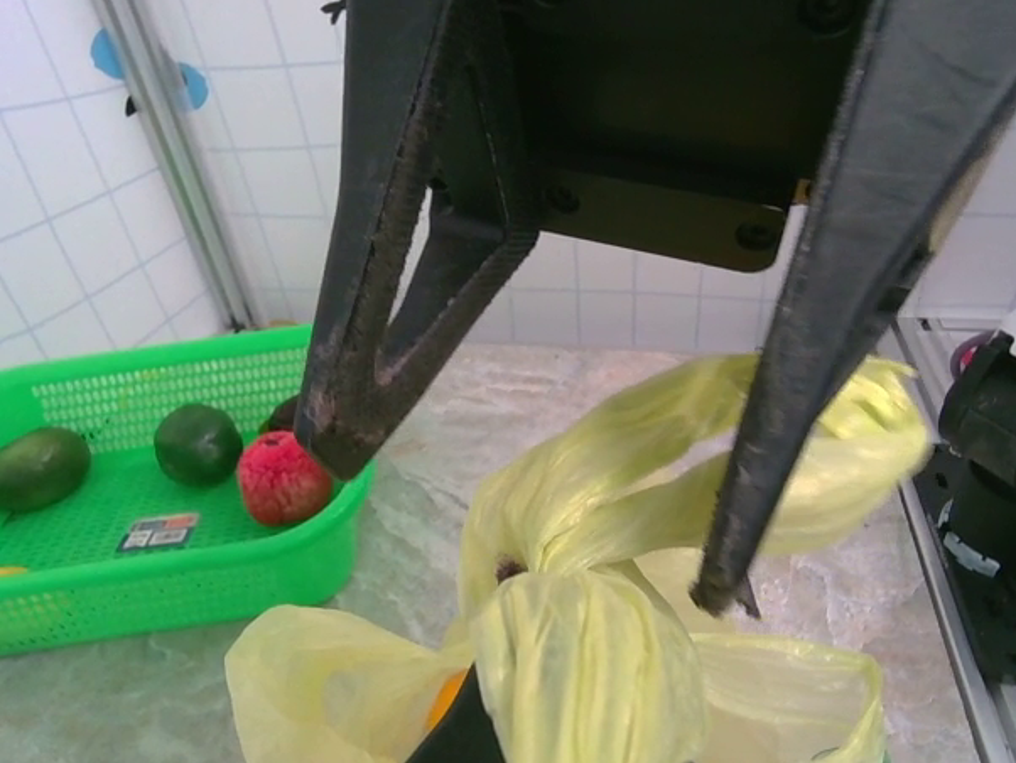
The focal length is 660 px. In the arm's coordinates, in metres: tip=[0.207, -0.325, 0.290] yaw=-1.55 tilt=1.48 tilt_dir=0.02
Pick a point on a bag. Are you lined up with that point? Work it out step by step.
Bag: at (564, 618)
Where the gripper would land, going straight down: below the picture
Error right in the picture ~ 0.003 m
Error up in the picture ~ -0.013 m (measured in the arm's xy plane; from this camera angle, the point appears above the landing spot)
Picture right, in the arm's axes = (cos(yaw), sin(yaw)) = (cos(-1.55), sin(-1.55)) = (0.021, -1.000)
Picture up, in the arm's axes = (-sin(yaw), cos(yaw)) = (1.000, 0.021)
Move = error right * picture right + error up * picture up = 0.003 * (0.021, -1.000) + (-0.013) * (1.000, 0.021) = (-0.013, -0.003) m
Target = tip + move = (0.207, -0.325) + (-0.013, -0.003) = (0.194, -0.328) m
Length of the move = sqrt((-0.013)**2 + (-0.003)**2) = 0.013 m
Lined up (within 0.02 m)? 0.013 < 0.02, so yes
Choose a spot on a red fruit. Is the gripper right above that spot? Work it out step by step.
Red fruit: at (287, 487)
Where the gripper would land, going straight down: below the picture
Error right in the picture ~ -0.204 m
Error up in the picture ~ 0.297 m
Picture right, in the arm's axes = (cos(yaw), sin(yaw)) = (cos(-1.55), sin(-1.55)) = (0.021, -1.000)
Picture up, in the arm's axes = (-sin(yaw), cos(yaw)) = (1.000, 0.021)
Move = error right * picture right + error up * picture up = -0.204 * (0.021, -1.000) + 0.297 * (1.000, 0.021) = (0.293, 0.210) m
Target = tip + move = (0.207, -0.325) + (0.293, 0.210) = (0.500, -0.115) m
Length of the move = sqrt(0.293**2 + 0.210**2) = 0.360 m
Lined up (within 0.02 m)? 0.360 >= 0.02, so no
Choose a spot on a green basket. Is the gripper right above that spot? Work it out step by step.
Green basket: at (85, 589)
Where the gripper would land, going straight down: below the picture
Error right in the picture ~ -0.271 m
Error up in the picture ~ 0.181 m
Picture right, in the arm's axes = (cos(yaw), sin(yaw)) = (cos(-1.55), sin(-1.55)) = (0.021, -1.000)
Picture up, in the arm's axes = (-sin(yaw), cos(yaw)) = (1.000, 0.021)
Move = error right * picture right + error up * picture up = -0.271 * (0.021, -1.000) + 0.181 * (1.000, 0.021) = (0.175, 0.275) m
Target = tip + move = (0.207, -0.325) + (0.175, 0.275) = (0.382, -0.050) m
Length of the move = sqrt(0.175**2 + 0.275**2) = 0.326 m
Lined up (within 0.02 m)? 0.326 >= 0.02, so no
